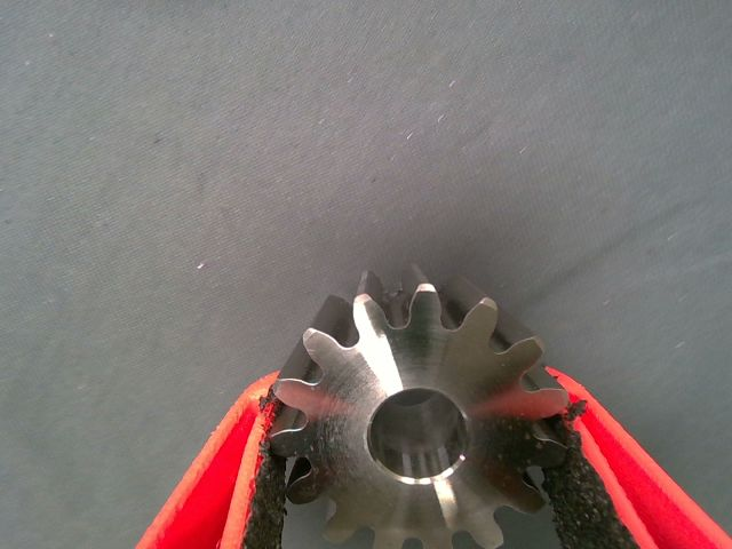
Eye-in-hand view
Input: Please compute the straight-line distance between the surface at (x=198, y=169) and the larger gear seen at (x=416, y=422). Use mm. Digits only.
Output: 88
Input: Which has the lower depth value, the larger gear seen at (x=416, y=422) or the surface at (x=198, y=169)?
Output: larger gear seen at (x=416, y=422)
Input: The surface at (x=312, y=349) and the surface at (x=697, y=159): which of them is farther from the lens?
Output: surface at (x=697, y=159)
